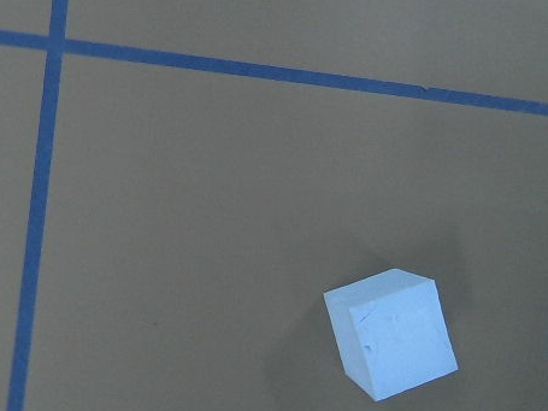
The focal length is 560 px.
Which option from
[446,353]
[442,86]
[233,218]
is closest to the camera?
[446,353]

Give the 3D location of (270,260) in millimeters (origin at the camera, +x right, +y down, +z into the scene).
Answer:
(-3, 39, 400)

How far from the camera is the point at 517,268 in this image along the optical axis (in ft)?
1.449

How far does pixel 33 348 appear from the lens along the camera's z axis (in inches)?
14.49

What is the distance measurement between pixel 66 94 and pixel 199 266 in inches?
5.74

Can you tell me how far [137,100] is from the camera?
1.242 ft

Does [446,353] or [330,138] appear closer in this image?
[446,353]

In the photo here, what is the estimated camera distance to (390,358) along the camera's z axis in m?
0.353

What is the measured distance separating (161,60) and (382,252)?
0.210 m

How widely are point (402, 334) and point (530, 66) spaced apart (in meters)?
0.243

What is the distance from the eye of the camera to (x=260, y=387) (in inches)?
15.77

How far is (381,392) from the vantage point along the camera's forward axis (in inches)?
13.80

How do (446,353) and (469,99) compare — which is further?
(469,99)

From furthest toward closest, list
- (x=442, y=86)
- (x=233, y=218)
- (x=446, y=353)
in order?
(x=442, y=86) > (x=233, y=218) > (x=446, y=353)

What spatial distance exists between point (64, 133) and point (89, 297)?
11.0 cm

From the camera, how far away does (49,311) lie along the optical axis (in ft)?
1.213

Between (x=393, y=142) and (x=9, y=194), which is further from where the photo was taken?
(x=393, y=142)

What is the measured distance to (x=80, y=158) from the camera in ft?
1.219

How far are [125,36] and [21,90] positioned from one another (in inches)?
3.03

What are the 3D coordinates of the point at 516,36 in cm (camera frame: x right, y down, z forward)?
(19.2, -13.4, 43.9)

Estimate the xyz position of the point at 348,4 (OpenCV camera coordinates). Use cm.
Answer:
(5.5, -14.9, 40.9)

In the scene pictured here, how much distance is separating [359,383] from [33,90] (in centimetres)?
29.0

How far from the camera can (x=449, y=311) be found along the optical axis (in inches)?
16.92
